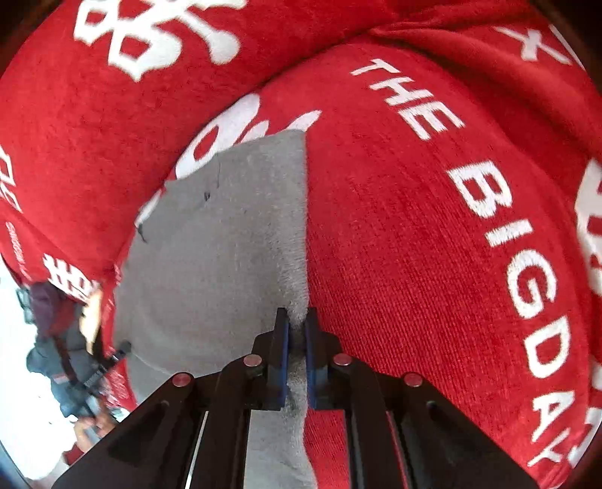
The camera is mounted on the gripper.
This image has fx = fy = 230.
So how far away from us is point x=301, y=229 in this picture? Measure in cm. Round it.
Somewhere near 13 cm.
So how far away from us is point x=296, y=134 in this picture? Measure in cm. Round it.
Somewhere near 14 cm.
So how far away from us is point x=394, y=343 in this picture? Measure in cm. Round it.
Somewhere near 9 cm.
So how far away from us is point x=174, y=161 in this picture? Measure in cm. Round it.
Somewhere near 25 cm.
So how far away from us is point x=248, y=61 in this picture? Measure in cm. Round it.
Somewhere near 15 cm.
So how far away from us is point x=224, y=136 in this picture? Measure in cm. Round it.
Somewhere near 20 cm.
